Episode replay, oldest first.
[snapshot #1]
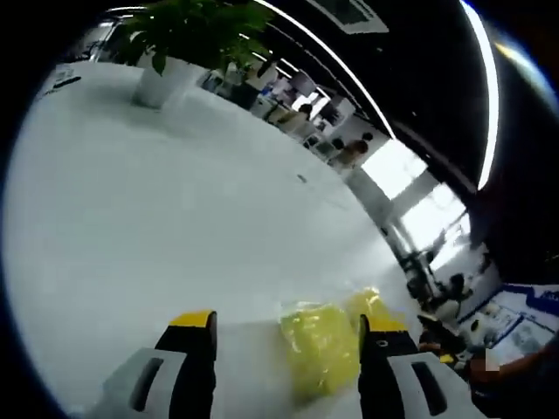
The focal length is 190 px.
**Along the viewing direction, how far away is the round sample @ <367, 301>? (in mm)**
254 millimetres

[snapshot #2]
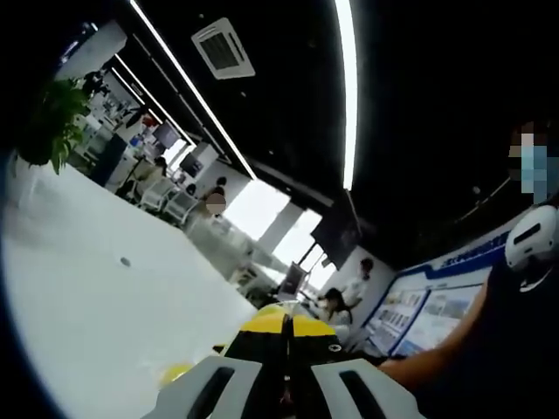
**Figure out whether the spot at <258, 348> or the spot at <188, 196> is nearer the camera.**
the spot at <258, 348>

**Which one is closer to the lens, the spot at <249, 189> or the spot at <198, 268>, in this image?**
the spot at <198, 268>

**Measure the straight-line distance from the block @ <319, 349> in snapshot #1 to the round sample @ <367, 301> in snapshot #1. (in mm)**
157 millimetres

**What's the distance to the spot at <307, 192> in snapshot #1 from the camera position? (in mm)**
502 millimetres

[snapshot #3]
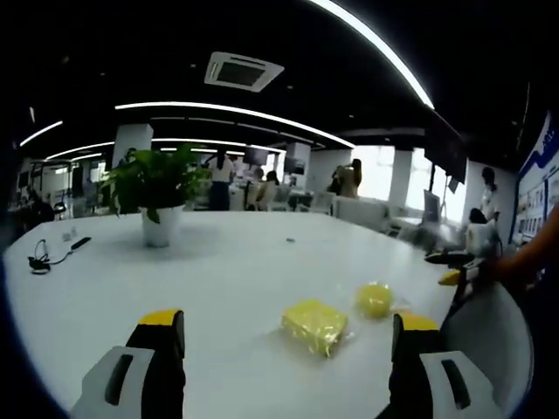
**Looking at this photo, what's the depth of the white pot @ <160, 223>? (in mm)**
439 millimetres

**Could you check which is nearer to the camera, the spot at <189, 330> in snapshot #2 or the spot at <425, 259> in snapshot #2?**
the spot at <189, 330> in snapshot #2

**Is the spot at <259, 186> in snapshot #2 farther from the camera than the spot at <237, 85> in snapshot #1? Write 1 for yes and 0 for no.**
1

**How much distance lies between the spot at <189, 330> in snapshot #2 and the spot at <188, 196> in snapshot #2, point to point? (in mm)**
2967 millimetres

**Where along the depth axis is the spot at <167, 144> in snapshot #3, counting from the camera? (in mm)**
4602 millimetres

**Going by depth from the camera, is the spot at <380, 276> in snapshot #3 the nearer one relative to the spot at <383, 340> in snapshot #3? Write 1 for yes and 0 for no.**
0

